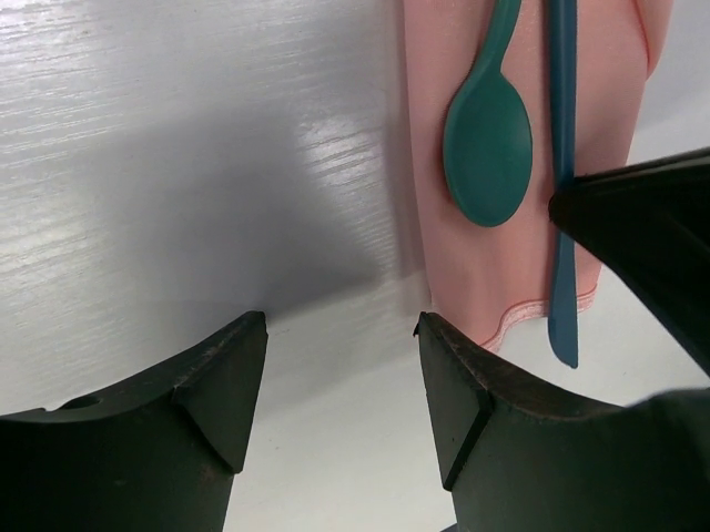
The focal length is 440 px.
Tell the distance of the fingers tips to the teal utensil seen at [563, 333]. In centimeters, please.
Approximately 13.0 centimeters
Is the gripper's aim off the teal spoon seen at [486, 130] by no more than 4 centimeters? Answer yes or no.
No
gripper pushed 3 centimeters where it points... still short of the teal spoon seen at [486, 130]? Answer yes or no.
Yes
